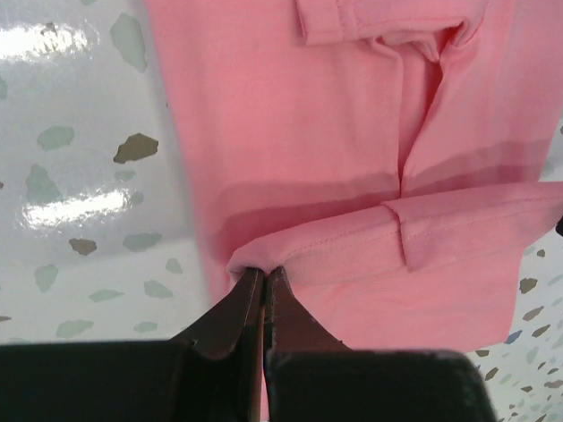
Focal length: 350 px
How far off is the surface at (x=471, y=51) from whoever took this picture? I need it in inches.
6.2
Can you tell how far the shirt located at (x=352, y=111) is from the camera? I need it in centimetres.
16.5
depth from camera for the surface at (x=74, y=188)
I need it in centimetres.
14.7
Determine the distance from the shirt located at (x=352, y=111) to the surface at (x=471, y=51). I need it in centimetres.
6.0
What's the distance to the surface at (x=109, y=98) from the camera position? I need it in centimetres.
13.7
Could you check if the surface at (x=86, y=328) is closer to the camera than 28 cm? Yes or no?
yes
